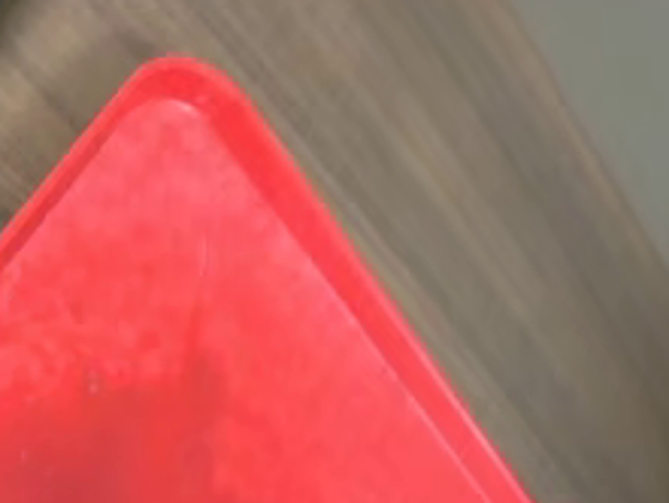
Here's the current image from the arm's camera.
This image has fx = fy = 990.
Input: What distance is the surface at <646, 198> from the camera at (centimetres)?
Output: 77.3 centimetres or so.
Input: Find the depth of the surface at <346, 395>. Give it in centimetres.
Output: Approximately 49.1 centimetres.
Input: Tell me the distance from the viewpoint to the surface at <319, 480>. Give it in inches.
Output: Its depth is about 18.4 inches.
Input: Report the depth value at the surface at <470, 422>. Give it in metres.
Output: Somewhere near 0.550 metres.
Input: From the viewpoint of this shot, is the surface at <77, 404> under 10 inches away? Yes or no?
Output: No.
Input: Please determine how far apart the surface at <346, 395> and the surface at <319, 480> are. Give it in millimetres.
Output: It comes to 46 millimetres.
